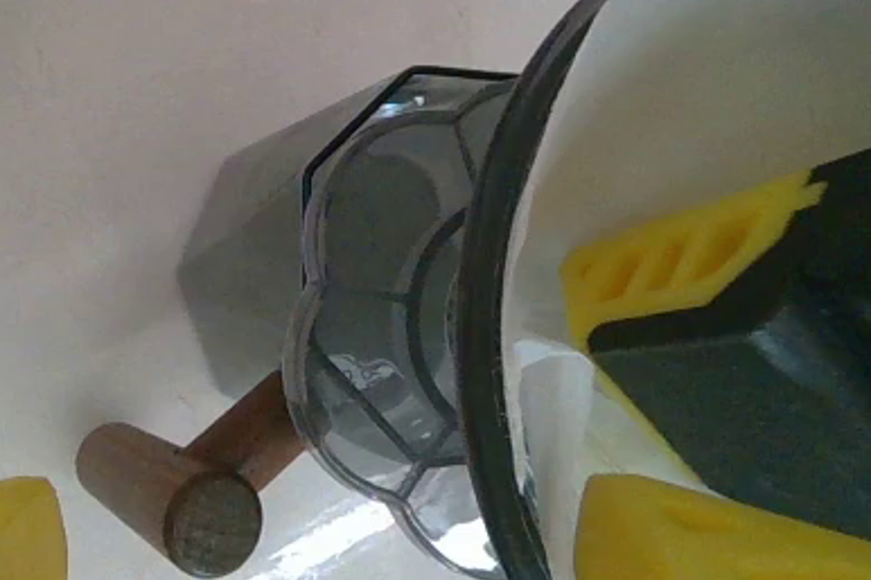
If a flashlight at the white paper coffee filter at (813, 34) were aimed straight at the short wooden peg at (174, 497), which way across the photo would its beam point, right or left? Left.
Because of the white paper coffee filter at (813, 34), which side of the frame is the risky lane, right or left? Right.
